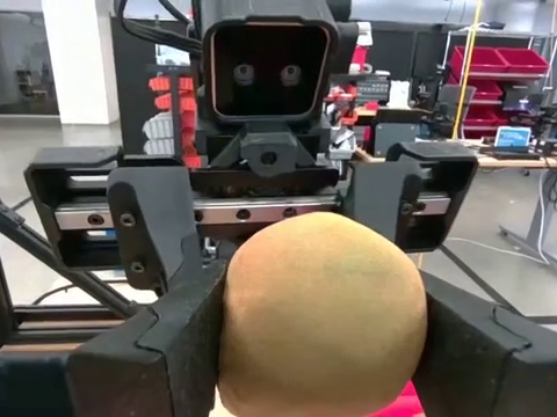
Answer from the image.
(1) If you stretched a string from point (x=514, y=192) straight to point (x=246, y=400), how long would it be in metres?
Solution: 4.85
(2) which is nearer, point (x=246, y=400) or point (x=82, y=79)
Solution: point (x=246, y=400)
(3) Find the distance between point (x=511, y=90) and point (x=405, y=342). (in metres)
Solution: 5.42
